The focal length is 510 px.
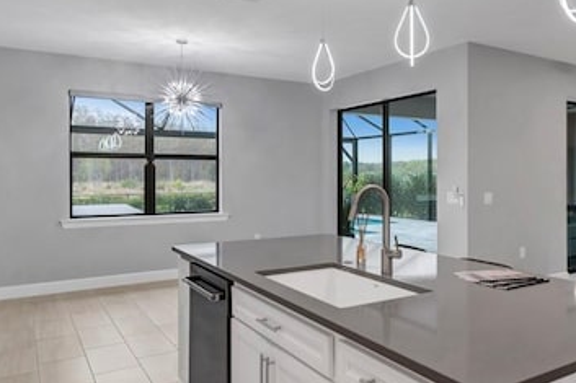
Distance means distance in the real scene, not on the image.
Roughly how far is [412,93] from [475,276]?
12.7ft

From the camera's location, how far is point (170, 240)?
6382 mm

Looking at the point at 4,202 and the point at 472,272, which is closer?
the point at 472,272

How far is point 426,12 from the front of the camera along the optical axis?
12.6 feet

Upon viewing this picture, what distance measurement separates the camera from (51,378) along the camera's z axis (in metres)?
3.56

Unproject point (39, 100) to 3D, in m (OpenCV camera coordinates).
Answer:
(-2.56, -0.97, 5.71)

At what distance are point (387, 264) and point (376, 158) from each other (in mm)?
4323

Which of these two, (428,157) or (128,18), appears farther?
(428,157)

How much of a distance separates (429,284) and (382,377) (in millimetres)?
691

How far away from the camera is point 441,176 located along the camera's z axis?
509cm

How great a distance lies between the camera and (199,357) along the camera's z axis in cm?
265

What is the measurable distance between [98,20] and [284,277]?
10.5ft

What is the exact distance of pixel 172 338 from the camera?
424cm

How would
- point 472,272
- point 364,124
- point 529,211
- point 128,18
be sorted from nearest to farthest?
1. point 472,272
2. point 128,18
3. point 529,211
4. point 364,124

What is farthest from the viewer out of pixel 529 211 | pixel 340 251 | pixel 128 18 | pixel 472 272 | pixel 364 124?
pixel 364 124

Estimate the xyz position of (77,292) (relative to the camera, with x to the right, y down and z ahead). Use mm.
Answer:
(-2217, 1077, 5887)

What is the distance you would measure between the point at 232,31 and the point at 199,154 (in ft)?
7.39

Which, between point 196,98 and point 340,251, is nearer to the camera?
point 340,251

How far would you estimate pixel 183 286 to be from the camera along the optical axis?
9.50ft

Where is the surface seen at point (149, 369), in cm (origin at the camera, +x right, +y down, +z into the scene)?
(-91, 119, 364)

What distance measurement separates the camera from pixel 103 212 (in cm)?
614

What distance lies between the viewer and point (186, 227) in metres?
6.45

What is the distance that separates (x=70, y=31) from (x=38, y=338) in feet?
8.70
